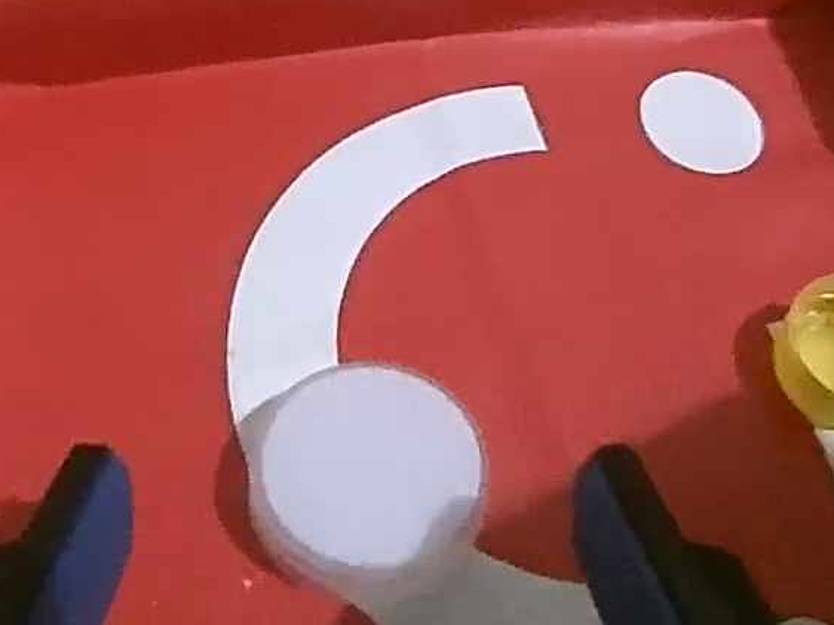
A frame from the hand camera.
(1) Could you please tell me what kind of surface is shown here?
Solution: A red surface with white printed shapes.
(2) For a 20 millimeters opening, is the round white plastic lid seen at (361, 489) narrow enough?
Solution: no
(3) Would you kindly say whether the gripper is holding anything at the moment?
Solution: No, the gripper's fingers are apart and don't appear to be holding anything.
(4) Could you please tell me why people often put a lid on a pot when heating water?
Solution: A lid keeps heat and steam in, so the water boils sooner and uses less energy.
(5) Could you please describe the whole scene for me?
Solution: A round, whitish object with a flat top sits between two dark blue and black gripper fingers, over a red background printed with a white curved band and a white oval. Part of a shiny, see-through yellow object shows at the right edge, and there are shadows across the lower part of the view.
